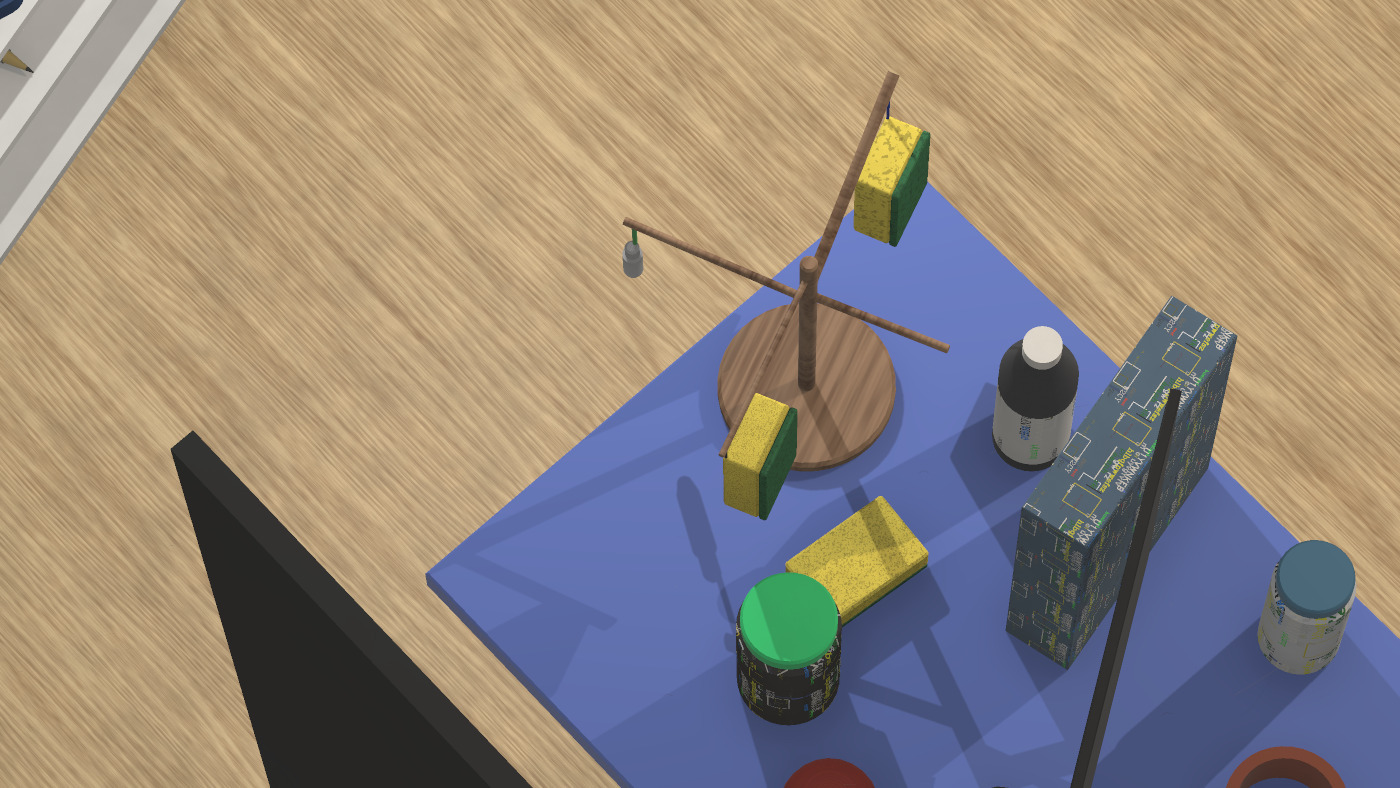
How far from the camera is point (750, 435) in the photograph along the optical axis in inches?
148.43

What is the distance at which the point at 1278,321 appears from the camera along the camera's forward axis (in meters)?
5.016

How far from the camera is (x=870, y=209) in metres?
3.882

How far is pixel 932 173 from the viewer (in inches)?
200.04

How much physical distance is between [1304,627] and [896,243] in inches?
17.00

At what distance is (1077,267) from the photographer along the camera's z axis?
5.041m

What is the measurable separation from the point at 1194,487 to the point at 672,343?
112.8cm

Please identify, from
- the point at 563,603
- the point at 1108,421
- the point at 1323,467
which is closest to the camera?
the point at 1108,421

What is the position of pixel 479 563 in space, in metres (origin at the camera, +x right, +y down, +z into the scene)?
(-0.171, 0.132, 3.958)

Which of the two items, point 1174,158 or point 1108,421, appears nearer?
point 1108,421

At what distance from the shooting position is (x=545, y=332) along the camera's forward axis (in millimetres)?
5021

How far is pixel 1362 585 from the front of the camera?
4.912 m

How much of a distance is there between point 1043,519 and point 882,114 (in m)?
0.345

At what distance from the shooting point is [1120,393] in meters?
3.716

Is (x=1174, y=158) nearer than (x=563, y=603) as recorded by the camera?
No

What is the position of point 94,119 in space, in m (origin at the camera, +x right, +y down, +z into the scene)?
(-0.605, -0.274, 5.101)

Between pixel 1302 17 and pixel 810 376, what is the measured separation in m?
1.335
